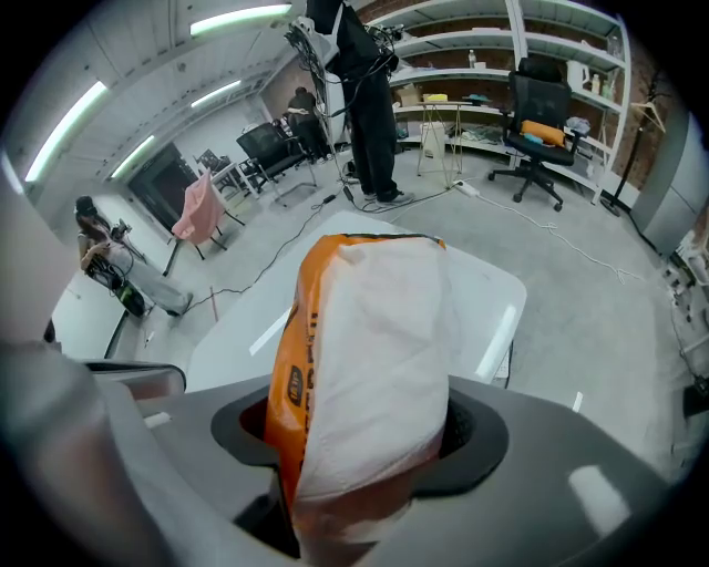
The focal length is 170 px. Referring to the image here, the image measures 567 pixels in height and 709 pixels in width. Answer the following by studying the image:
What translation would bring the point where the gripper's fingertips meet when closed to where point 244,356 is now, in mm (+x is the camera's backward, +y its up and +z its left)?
(-182, -82, 216)

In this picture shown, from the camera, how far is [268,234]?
149.4 cm

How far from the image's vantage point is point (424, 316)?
64 mm

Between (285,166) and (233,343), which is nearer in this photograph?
(233,343)

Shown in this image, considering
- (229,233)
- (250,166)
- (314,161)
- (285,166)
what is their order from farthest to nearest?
(314,161), (250,166), (229,233), (285,166)

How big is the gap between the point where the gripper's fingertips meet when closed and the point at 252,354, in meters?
0.28

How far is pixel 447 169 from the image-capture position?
132.0 cm

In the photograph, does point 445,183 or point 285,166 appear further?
point 285,166

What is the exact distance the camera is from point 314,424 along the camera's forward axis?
6.6cm

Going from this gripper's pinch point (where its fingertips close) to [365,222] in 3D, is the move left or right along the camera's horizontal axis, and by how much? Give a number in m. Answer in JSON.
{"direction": "right", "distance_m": 0.032}

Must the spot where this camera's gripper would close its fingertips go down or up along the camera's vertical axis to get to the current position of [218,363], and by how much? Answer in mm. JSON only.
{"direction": "down", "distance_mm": 113}

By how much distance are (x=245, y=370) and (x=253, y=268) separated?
46.99 inches

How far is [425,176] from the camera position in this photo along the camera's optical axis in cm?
132.7

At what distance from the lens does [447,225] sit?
914mm

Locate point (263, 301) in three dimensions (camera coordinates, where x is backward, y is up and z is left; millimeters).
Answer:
(-352, -29, 209)

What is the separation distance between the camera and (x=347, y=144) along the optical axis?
9.526 feet

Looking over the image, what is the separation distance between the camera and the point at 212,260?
1.66m

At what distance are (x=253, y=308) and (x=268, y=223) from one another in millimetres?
1674

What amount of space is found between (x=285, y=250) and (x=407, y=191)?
3.627 feet

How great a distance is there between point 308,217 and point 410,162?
135.3cm

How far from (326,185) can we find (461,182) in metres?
1.44

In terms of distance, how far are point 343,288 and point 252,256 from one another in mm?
1613

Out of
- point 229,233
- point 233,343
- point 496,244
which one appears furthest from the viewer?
point 229,233

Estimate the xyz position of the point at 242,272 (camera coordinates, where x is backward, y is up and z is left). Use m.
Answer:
(-1.256, 0.138, 0.954)

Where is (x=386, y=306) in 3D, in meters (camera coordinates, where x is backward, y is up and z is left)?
(-0.063, -0.007, -0.012)

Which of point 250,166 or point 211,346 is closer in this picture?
point 211,346

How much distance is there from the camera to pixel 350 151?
8.422ft
